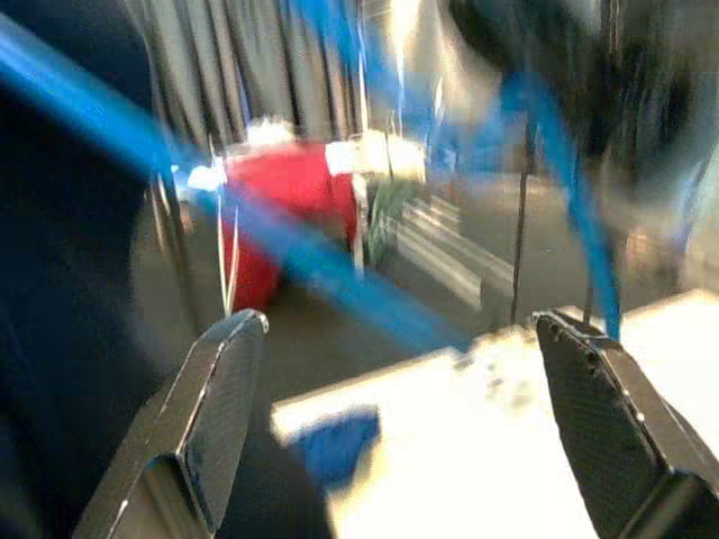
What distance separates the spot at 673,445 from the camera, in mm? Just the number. 66
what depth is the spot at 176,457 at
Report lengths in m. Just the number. 0.066
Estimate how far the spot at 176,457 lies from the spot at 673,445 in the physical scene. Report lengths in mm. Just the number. 72
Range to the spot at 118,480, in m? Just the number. 0.063
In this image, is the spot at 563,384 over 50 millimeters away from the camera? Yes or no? yes
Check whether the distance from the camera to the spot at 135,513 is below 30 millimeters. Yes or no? no
